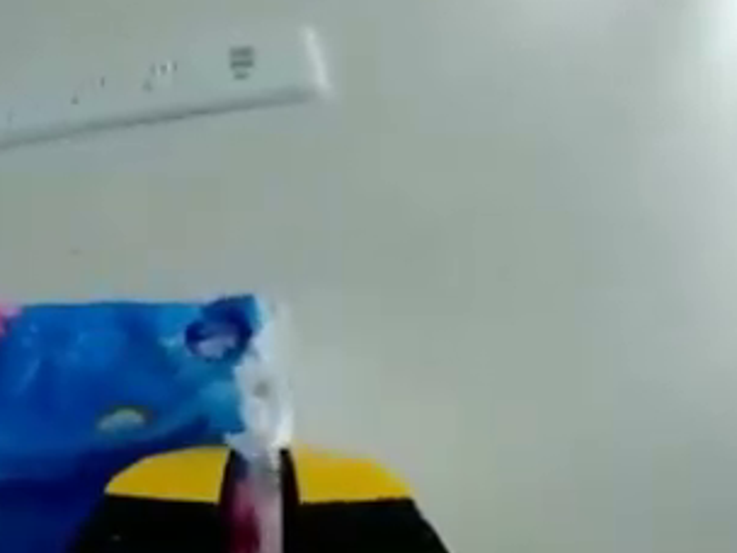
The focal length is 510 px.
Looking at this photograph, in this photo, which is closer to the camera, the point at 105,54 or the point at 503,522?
the point at 503,522

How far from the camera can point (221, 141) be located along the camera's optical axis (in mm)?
214

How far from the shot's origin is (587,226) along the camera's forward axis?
7.87 inches

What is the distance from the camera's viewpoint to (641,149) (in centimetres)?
22.5

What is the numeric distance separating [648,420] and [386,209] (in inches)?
5.12

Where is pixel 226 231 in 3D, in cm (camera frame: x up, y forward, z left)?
(1.7, 19.1, 5.4)

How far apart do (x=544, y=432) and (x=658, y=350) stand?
0.059 m

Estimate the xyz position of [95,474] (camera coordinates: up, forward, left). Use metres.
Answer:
(-0.055, 0.115, 0.069)

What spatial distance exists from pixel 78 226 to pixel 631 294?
0.227 m

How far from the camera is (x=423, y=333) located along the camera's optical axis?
0.573 ft

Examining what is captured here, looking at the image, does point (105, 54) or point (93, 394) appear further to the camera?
point (105, 54)

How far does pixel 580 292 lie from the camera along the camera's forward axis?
185 mm

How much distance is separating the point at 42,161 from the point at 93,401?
139 millimetres

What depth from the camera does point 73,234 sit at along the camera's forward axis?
186 millimetres

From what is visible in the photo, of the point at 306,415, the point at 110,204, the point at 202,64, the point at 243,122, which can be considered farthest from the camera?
the point at 202,64

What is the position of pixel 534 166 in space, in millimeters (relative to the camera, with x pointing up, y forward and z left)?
(46, 215, -75)

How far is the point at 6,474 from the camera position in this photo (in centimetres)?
11.1

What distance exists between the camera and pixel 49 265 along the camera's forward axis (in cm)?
17.8

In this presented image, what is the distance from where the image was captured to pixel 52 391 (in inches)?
5.32

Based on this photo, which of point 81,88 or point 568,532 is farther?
point 81,88

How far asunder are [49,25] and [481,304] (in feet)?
1.048

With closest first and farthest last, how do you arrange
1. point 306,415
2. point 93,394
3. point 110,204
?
point 93,394 < point 306,415 < point 110,204

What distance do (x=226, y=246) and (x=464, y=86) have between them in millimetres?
140
